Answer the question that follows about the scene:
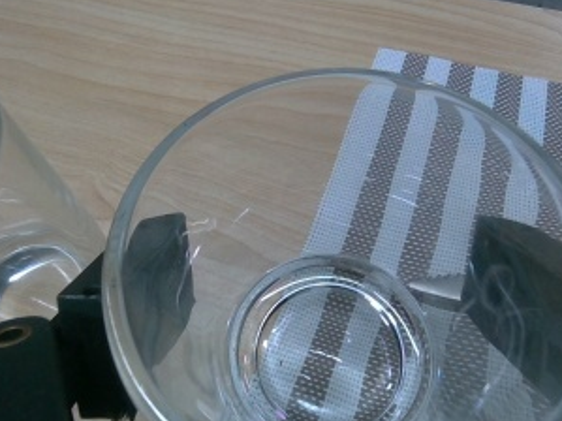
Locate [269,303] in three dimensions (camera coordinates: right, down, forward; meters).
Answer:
(-0.004, 0.031, 0.138)

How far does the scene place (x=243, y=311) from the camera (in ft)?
0.45

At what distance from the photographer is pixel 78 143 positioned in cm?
18.8

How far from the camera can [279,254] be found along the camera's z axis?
0.15 meters

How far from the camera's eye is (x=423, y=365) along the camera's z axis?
11.9 cm

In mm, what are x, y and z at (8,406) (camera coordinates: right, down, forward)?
(-32, 23, 49)

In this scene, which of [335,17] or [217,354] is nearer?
[217,354]

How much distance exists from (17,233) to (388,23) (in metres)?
0.20

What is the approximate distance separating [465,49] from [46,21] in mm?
231

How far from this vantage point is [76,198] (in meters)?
0.17

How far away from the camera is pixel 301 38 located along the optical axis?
0.21 m

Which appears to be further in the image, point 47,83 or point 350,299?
point 47,83

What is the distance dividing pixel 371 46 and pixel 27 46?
186 mm

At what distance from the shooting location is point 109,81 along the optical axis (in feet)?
0.68

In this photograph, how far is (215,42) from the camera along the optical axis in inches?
8.54

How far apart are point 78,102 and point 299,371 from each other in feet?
0.55

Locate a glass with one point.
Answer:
[327,343]

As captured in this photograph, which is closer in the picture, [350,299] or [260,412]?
[260,412]
